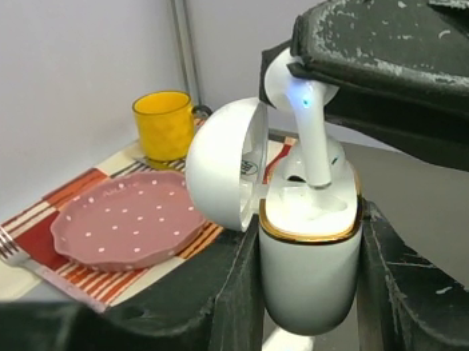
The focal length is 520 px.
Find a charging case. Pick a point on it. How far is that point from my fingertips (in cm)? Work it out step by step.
Where the fingertips would meet: pixel (310, 214), depth ~ 14.9 cm
Charging case: pixel (307, 226), depth ~ 10.8 cm
Ahead = object depth - fingertip depth = 10.8 - 14.9 = -4.1 cm
Right of the fingertips ~ -0.1 cm
Down from the fingertips ~ -0.3 cm
Straight-line distance = sqrt(ahead**2 + right**2 + down**2) = sqrt((-4.1)**2 + (-0.1)**2 + (-0.3)**2) = 4.1 cm
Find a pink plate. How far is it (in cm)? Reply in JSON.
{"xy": [138, 219], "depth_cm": 66.4}
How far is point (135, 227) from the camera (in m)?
0.65
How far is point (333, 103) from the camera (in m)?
0.12
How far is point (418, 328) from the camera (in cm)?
6.6
